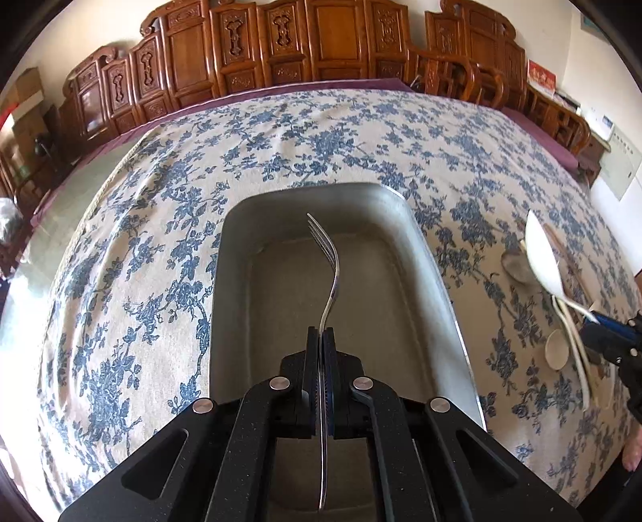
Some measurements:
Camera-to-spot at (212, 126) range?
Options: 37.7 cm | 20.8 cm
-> 37.7 cm
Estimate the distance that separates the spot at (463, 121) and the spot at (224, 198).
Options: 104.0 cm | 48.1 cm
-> 48.1 cm
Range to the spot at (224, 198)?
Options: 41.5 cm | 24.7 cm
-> 24.7 cm
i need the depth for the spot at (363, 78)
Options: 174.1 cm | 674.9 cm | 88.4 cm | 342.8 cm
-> 88.4 cm
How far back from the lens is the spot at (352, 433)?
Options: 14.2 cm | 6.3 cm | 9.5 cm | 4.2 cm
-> 6.3 cm
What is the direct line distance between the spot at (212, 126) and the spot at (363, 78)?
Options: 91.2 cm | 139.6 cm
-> 91.2 cm
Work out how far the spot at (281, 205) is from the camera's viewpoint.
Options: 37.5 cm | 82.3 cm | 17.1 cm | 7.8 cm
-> 17.1 cm
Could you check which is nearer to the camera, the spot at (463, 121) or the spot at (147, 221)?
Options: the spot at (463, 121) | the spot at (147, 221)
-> the spot at (147, 221)
